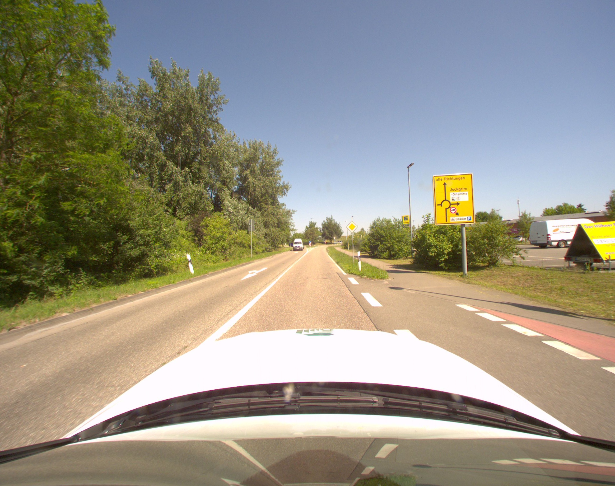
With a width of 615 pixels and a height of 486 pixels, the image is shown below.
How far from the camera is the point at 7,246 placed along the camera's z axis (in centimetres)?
603

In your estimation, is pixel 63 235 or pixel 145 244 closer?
pixel 63 235

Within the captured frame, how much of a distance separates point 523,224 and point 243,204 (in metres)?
42.2

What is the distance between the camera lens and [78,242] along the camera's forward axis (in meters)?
8.84

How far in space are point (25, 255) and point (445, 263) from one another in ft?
54.3

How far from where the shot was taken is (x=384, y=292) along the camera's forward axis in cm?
681

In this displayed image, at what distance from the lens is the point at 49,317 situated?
465 cm

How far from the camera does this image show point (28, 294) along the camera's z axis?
730 cm

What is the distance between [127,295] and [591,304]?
1183 centimetres

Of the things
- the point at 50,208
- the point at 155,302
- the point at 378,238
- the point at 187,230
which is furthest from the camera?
the point at 187,230

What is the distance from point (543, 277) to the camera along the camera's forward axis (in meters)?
8.15

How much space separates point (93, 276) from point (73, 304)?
4.81 metres

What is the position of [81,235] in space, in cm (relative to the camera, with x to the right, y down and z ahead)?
(-893, -25, 895)

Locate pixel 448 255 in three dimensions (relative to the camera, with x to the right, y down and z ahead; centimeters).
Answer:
(752, 78, 1266)

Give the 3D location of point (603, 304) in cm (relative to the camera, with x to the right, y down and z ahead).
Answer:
(688, 146, 543)

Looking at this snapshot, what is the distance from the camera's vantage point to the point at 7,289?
6.60 metres

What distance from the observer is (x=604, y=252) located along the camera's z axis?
8533 millimetres

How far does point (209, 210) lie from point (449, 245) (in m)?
26.6

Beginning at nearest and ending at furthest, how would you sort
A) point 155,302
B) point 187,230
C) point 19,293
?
point 155,302
point 19,293
point 187,230

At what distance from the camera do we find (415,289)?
7.21m

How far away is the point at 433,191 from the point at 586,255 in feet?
21.0

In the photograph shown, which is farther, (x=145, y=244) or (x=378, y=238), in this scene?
(x=378, y=238)

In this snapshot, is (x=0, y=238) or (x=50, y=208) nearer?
(x=0, y=238)
